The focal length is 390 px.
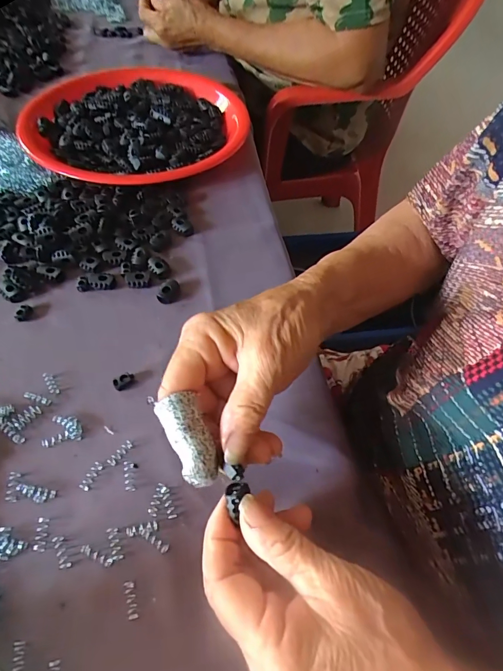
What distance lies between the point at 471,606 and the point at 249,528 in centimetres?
15.4

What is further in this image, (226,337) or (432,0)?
(432,0)

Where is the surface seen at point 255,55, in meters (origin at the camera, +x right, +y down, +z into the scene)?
(0.006, -0.402, 0.565)

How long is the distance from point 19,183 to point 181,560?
15.43 inches

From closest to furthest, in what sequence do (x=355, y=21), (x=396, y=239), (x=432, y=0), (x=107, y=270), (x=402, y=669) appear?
(x=402, y=669)
(x=396, y=239)
(x=107, y=270)
(x=355, y=21)
(x=432, y=0)

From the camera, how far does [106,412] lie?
0.929ft

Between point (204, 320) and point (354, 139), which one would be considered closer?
point (204, 320)

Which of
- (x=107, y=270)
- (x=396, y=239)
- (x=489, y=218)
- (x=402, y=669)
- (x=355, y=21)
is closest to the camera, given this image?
(x=402, y=669)

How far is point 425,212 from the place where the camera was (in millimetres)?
303

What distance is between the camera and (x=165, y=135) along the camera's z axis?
45.0cm

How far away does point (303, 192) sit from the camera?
77.0 cm

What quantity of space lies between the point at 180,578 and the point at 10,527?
108 mm

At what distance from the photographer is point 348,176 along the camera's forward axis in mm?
756

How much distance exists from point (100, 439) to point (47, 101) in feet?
1.38

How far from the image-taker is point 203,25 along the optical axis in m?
0.54

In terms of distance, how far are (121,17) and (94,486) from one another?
0.76m

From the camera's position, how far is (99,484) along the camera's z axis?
0.840 feet

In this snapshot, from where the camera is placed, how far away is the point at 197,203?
16.31 inches

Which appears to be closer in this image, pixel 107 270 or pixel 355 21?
pixel 107 270

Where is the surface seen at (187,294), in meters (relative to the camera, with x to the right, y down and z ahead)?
(-0.056, -0.036, 0.347)

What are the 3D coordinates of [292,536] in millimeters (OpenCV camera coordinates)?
(20, 97, 191)

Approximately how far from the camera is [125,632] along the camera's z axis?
21.1 cm

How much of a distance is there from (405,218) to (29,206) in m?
0.35
